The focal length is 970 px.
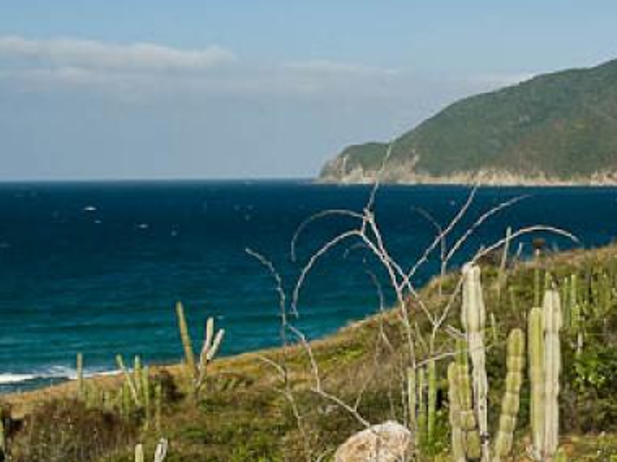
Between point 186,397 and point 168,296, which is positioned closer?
point 186,397

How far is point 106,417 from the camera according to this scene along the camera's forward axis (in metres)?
21.1

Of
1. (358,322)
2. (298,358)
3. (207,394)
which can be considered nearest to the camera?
(207,394)

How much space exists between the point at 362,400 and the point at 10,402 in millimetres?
11590

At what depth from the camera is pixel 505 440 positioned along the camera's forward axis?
30.3 ft

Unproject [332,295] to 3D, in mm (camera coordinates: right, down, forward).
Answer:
(1392, 3573, 54090)

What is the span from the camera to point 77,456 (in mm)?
18542

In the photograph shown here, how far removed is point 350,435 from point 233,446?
2.10 metres

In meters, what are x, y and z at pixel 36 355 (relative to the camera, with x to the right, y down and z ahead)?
(-10.91, 5.08, 41.25)

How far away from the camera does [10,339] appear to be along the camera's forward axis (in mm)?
44688

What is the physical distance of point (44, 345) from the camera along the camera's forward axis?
142 ft

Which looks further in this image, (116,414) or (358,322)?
(358,322)

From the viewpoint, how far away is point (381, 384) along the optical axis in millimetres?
21424

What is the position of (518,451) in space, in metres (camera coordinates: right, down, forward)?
(3.45, 3.64, 15.67)

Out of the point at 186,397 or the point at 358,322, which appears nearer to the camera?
the point at 186,397

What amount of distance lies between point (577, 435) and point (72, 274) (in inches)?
2128

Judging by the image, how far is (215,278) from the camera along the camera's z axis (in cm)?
6294

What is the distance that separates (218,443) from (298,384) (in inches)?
290

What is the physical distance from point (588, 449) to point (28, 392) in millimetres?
20714

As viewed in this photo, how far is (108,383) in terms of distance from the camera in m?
30.2

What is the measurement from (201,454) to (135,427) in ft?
14.9

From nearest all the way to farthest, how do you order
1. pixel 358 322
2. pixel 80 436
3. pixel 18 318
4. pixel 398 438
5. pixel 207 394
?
pixel 398 438, pixel 80 436, pixel 207 394, pixel 358 322, pixel 18 318

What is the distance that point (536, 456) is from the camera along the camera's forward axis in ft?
29.8
